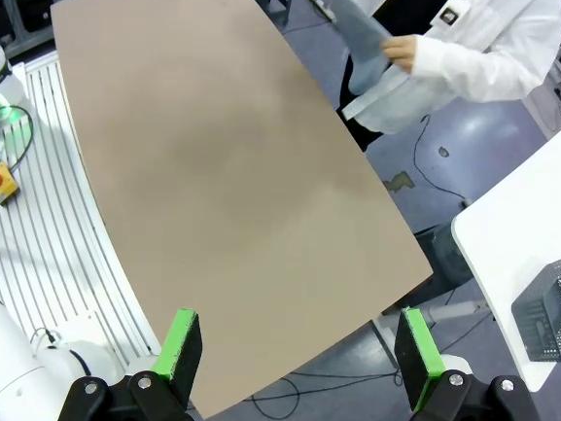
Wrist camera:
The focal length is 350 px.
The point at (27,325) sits 64cm from the camera.
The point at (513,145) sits 244cm from the camera.
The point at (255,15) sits 94cm from the camera.
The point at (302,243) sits 72cm from the camera.
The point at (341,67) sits 218cm from the camera.
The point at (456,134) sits 225cm from the camera.
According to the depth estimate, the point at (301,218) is 74cm from the camera.
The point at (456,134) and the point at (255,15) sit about 186cm from each other.
